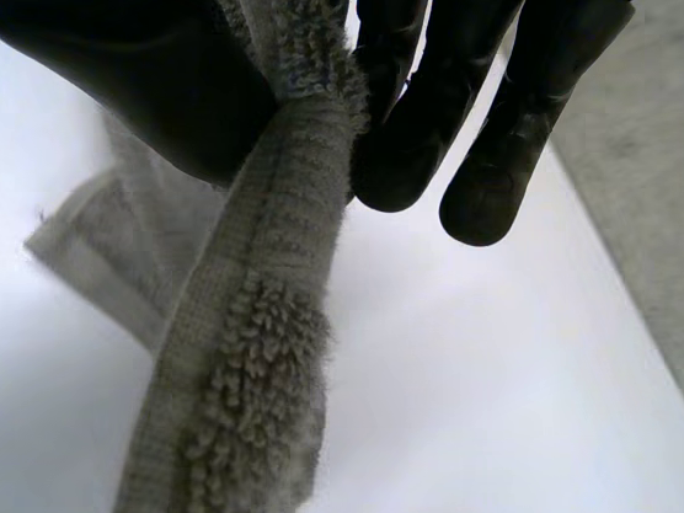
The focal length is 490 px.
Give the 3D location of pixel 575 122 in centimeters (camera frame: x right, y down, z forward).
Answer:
(29.2, -16.9, 61.2)

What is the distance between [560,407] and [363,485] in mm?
224

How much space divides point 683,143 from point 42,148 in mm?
608

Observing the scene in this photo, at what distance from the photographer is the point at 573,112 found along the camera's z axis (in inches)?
24.04

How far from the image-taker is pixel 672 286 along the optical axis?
1.870 feet

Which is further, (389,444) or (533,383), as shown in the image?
(533,383)

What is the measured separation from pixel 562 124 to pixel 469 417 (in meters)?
0.436

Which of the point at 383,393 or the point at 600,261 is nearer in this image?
the point at 383,393

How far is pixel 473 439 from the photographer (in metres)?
0.346

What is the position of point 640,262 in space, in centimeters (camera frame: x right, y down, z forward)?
(35.8, 0.7, 59.0)

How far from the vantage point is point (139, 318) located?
247 millimetres

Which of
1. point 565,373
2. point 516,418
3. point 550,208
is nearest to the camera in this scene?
point 516,418

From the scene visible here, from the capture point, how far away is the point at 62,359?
224 mm

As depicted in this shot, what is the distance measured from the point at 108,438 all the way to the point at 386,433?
0.532ft

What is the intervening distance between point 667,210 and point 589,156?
0.107 m

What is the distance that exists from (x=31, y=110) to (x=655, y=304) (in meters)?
0.650

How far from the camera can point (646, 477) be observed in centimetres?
46.4

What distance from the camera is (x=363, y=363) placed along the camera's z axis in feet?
1.043

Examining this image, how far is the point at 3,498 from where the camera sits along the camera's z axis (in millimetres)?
192

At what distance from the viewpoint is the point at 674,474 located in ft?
1.636

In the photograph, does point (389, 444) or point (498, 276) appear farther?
point (498, 276)

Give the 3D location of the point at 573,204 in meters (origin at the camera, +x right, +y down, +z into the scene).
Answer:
(0.288, -0.064, 0.609)

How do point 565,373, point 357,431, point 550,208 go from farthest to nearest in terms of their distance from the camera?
1. point 550,208
2. point 565,373
3. point 357,431
